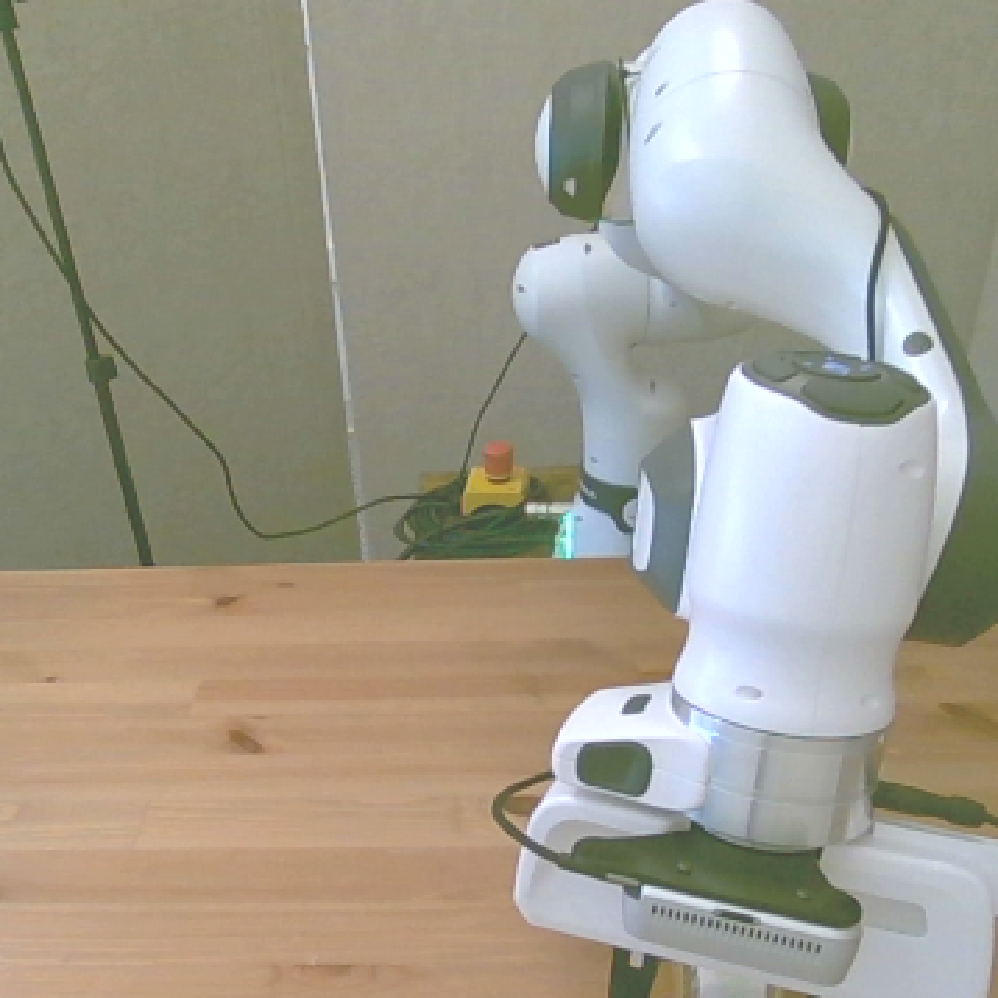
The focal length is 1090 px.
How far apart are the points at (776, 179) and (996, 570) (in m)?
0.24
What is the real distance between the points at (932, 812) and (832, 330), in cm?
28.0
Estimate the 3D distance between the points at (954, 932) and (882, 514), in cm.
17.2
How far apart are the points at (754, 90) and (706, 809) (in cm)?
39.5
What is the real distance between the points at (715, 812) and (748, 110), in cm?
38.0
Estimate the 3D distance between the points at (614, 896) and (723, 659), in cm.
12.6
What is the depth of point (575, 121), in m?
0.72
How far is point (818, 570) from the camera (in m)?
0.38
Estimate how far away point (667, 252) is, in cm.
60.3
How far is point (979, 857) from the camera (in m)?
0.43
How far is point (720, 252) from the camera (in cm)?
58.5
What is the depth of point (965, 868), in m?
0.42
